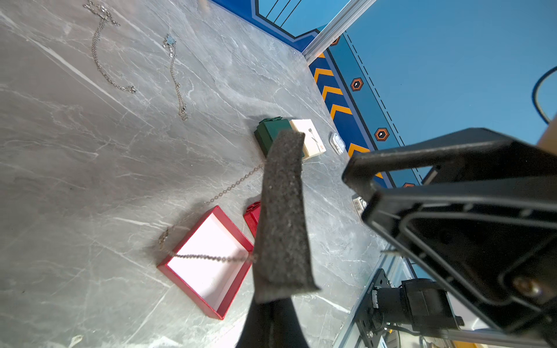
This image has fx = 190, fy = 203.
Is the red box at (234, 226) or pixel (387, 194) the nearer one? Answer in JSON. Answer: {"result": "pixel (387, 194)"}
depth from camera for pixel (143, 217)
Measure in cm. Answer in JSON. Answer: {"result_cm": 21.3}
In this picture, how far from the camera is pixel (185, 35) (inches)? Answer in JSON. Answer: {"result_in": 14.2}
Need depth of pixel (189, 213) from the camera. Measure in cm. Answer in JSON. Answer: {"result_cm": 24.7}
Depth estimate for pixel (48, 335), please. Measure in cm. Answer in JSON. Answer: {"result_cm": 14.5}
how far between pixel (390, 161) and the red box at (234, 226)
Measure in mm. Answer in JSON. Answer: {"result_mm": 201}
